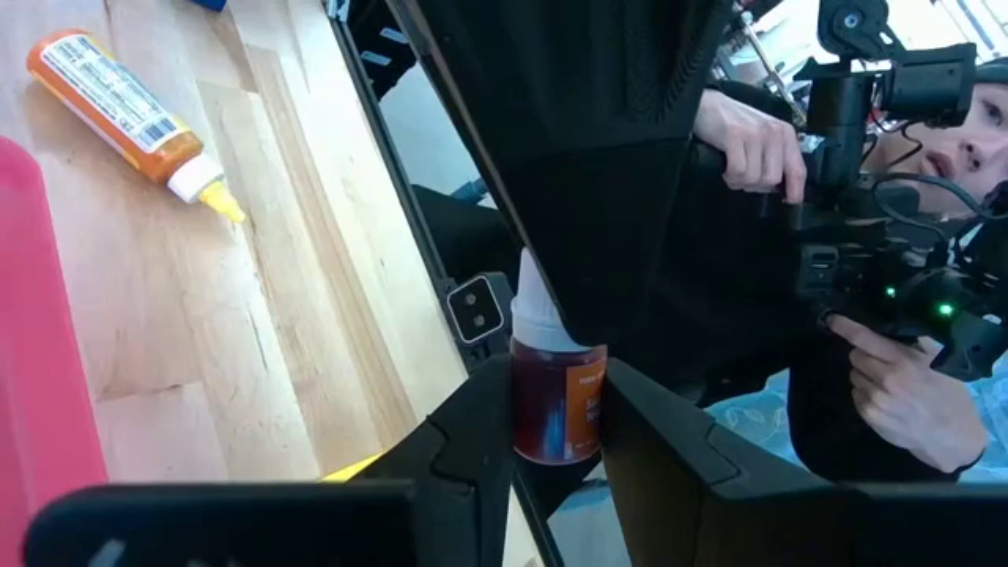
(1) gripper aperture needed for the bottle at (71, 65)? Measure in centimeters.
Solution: 3.3
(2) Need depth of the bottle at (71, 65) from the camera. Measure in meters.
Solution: 0.254
